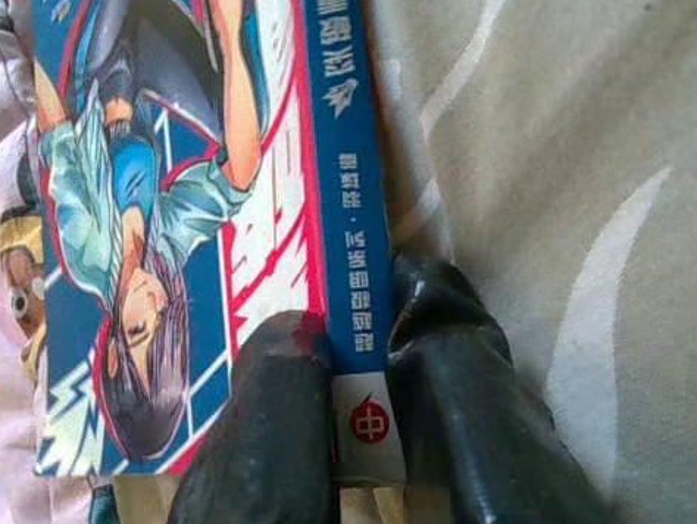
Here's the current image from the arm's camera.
the point at (387, 406) observed depth: 91 mm
nearer of the point at (446, 256) and the point at (49, 346): The point at (446, 256)
more distant: the point at (143, 162) or the point at (309, 390): The point at (143, 162)
depth to the point at (615, 482): 77 mm
range to the point at (402, 455): 87 mm
